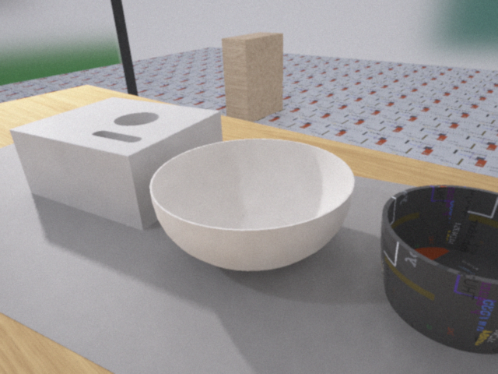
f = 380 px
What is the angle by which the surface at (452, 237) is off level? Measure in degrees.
79°
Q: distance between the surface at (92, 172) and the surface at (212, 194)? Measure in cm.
10.4 cm
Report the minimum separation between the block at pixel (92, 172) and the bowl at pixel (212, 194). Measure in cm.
2.0 cm
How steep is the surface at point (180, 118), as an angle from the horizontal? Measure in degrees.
0°
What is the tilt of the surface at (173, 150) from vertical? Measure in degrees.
0°
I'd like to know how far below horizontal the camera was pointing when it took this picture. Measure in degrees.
28°
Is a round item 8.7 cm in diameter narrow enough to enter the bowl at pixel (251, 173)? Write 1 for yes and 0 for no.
1
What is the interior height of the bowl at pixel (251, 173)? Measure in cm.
5.6 cm
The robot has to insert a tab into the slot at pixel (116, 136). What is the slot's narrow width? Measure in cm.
1.4 cm
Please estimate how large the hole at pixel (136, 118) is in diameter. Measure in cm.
4.4 cm
